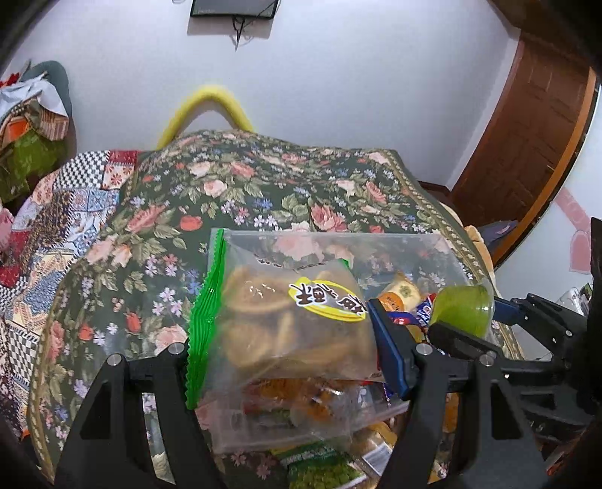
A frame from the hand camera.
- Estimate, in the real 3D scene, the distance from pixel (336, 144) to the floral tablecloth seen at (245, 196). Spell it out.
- one thousand two hundred sixty-four millimetres
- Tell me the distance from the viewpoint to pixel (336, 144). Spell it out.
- one thousand three hundred eighty-four millimetres
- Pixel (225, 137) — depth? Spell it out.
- four hundred eighty-five millimetres
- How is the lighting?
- The room is lit well enough to see clearly, with softer, darker areas toward the corners.
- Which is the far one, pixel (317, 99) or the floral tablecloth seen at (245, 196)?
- pixel (317, 99)
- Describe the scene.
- Black gripper parts reach in from the bottom and right of a room with pale walls. Between them are a clear plastic container and several packaged items, including a clear bag with a green edge. Behind them is a dark green floral cloth, with a patchwork fabric to the left and a brown door to the right.
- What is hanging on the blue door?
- The door is brown, not blue, and nothing is clearly seen hanging on it.
